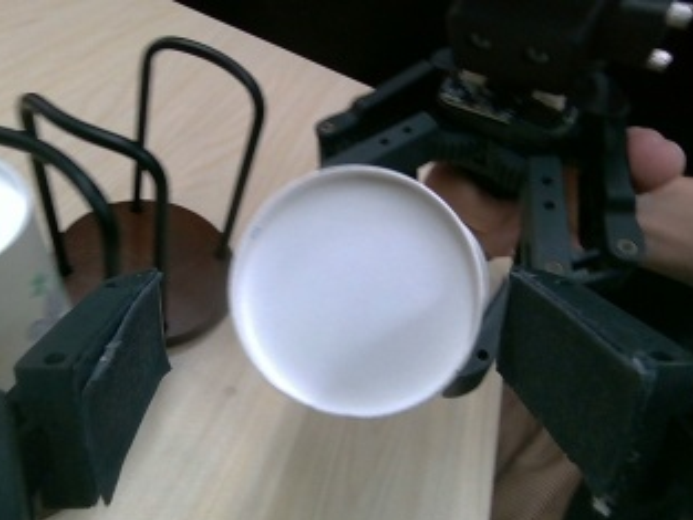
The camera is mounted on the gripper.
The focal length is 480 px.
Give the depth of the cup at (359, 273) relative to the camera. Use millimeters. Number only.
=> 101
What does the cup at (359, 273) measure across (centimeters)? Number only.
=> 5.3
